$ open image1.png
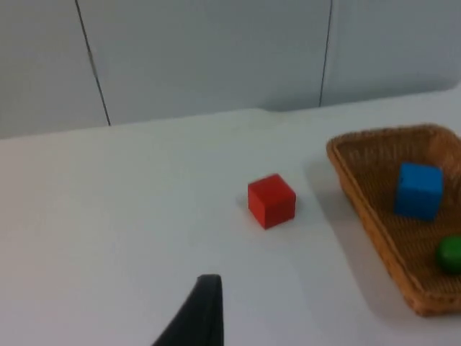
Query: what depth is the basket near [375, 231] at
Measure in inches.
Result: 20.4 inches
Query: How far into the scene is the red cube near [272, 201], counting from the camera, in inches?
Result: 22.3 inches
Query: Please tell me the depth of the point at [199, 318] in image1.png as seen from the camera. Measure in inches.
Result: 3.5 inches
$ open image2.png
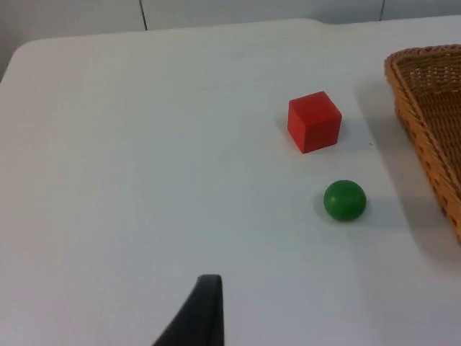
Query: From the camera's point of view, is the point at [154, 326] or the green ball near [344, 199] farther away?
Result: the green ball near [344, 199]
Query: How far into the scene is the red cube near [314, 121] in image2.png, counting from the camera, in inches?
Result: 20.2 inches
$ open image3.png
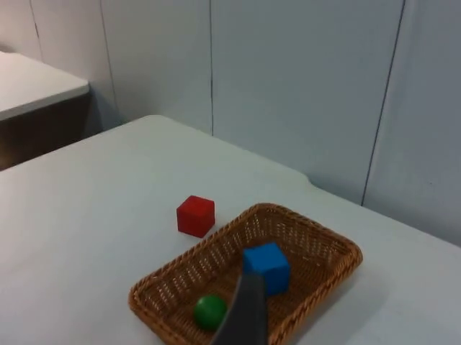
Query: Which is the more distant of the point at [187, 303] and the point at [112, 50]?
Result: the point at [112, 50]
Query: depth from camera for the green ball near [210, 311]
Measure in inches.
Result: 21.6 inches
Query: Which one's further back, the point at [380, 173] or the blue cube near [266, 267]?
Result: the point at [380, 173]
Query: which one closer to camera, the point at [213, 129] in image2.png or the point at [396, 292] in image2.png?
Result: the point at [396, 292] in image2.png
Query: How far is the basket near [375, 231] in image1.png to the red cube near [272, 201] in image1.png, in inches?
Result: 5.1 inches
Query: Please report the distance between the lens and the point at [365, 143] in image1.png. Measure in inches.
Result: 25.1 inches
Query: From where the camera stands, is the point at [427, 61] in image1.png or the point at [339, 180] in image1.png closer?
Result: the point at [339, 180] in image1.png
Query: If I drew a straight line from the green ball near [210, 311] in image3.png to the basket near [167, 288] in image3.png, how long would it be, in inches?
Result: 2.9 inches
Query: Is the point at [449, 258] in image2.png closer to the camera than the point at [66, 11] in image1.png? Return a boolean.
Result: true
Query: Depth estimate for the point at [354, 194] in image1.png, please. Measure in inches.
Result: 21.7 inches
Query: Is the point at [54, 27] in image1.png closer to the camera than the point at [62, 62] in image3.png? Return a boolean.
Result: true
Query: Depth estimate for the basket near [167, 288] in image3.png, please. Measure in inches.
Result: 23.2 inches
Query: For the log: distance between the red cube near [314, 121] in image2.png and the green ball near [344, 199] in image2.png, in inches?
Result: 4.2 inches
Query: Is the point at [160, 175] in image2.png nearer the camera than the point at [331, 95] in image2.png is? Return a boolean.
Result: true
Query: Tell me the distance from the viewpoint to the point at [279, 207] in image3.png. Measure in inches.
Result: 27.9 inches
